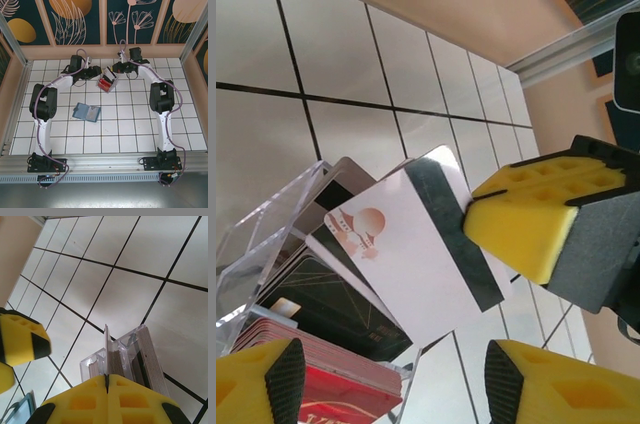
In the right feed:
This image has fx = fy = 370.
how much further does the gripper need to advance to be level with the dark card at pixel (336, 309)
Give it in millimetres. Roughly 60 mm
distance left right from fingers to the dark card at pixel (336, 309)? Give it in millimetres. Left by 26 mm
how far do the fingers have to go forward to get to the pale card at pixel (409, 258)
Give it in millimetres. Roughly 59 mm
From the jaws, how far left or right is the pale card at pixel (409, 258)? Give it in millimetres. Right by 6 mm
